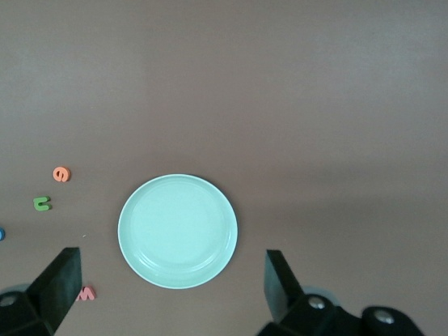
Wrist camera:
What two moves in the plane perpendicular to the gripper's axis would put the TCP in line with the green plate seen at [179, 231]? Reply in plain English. The sideways and vertical offset from the gripper's axis to the green plate seen at [179, 231] is 1 cm to the left and 13 cm down.
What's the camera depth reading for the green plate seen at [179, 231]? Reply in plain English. From the lens, the green plate is about 54 cm away.
